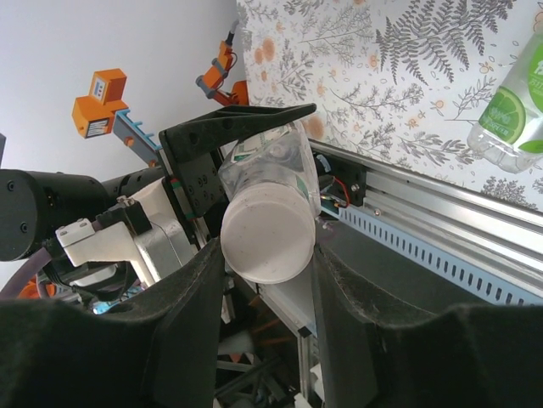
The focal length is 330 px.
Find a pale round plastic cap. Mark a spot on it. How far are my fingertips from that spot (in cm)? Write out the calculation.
Where the fingertips would meet: at (269, 245), depth ≈ 14.9 cm
Pale round plastic cap: at (268, 223), depth ≈ 13.2 cm
Forward = object depth - fingertip depth = 13.2 - 14.9 = -1.7 cm
Right of the fingertips ≈ 0.0 cm
Down from the fingertips ≈ -1.1 cm
Straight-line distance = √(forward² + right² + down²) = √((-1.7)² + 0.0² + (-1.1)²) = 2.0 cm
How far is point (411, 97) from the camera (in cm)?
40.1
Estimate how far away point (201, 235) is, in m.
0.231
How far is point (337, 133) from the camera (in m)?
0.533
